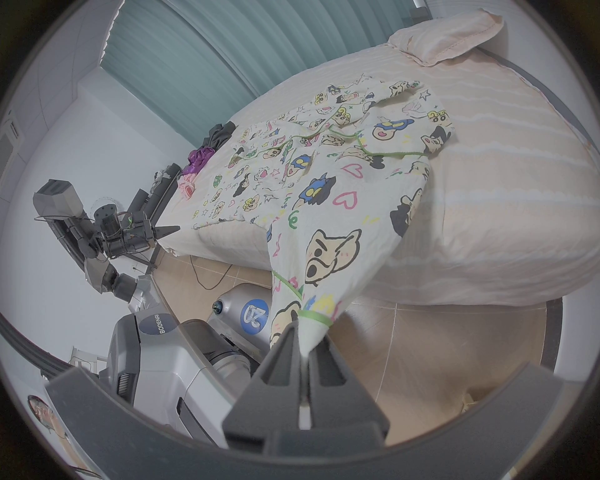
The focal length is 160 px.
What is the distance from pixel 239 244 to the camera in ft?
1.091

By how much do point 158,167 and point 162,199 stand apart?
60.2cm

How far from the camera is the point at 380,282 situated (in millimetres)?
220

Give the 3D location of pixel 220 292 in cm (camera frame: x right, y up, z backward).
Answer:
(-49.3, -32.4, -91.3)

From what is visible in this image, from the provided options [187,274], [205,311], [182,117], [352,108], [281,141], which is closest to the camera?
[352,108]

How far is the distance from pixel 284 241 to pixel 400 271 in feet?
0.500

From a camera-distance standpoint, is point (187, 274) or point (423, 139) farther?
point (187, 274)

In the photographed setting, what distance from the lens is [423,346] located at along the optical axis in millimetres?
352

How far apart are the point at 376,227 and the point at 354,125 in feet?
0.837

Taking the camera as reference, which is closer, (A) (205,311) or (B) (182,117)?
(A) (205,311)

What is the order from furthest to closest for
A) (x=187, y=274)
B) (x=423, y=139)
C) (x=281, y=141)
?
(x=187, y=274)
(x=281, y=141)
(x=423, y=139)

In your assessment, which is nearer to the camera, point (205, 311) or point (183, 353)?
point (183, 353)

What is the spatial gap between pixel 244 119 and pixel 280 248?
111.1 cm

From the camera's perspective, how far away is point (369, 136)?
0.562ft

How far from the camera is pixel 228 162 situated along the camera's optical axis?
515mm

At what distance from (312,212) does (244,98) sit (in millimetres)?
2116

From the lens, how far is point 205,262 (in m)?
1.161

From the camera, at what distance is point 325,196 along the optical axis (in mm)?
135

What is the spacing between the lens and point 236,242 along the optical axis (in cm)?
32.9

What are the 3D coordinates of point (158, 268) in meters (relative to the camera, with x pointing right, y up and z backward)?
(-2.039, -0.410, -1.860)

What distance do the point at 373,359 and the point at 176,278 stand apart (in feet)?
5.706

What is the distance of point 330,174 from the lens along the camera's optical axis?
0.148 metres

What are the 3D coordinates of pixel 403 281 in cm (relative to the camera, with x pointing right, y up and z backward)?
(14.7, -5.9, -20.2)
